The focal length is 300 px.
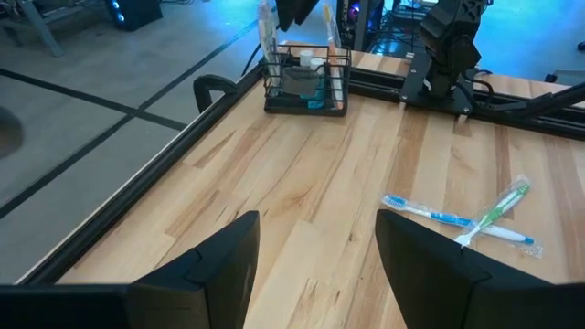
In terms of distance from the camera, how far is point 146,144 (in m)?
1.79

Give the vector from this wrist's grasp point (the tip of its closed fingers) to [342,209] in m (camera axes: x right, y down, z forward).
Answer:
(0.056, 0.039, 0.297)

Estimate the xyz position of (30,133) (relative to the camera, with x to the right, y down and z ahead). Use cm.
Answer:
(-170.6, -21.6, 189.4)

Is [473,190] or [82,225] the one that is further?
[473,190]

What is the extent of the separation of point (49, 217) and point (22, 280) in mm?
1423

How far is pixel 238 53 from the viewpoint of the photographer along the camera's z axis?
2.63 metres

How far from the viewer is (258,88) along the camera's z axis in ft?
2.07

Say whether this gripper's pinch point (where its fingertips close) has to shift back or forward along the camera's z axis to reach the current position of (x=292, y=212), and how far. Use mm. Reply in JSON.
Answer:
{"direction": "forward", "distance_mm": 296}

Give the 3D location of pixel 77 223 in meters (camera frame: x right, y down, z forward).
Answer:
(-1.038, 0.269, 1.401)

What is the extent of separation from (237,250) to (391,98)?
0.56 m

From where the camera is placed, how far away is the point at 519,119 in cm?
50.7

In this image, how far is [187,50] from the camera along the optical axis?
106.32 inches

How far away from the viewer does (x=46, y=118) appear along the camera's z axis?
2012 millimetres

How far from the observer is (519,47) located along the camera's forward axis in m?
2.52

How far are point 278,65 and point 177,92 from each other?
6.330 ft

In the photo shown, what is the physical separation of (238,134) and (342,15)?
2.16m

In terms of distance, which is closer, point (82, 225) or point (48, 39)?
point (82, 225)

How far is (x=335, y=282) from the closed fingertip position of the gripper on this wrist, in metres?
0.26

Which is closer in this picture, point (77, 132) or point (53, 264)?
point (53, 264)

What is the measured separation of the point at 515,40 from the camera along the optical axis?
8.542 ft

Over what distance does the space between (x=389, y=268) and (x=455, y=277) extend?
33mm

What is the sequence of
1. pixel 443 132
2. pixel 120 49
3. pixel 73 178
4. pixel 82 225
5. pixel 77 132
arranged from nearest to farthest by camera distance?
pixel 82 225, pixel 443 132, pixel 73 178, pixel 77 132, pixel 120 49

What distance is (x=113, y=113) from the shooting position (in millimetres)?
2029

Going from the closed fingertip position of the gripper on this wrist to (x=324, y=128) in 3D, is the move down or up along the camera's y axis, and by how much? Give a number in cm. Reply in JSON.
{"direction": "up", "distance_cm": 8.9}

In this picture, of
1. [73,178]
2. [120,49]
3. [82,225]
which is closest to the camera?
[82,225]

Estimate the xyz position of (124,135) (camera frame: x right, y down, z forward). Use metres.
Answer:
(-1.070, -0.199, 1.856)

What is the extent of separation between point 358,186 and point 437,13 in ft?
1.00
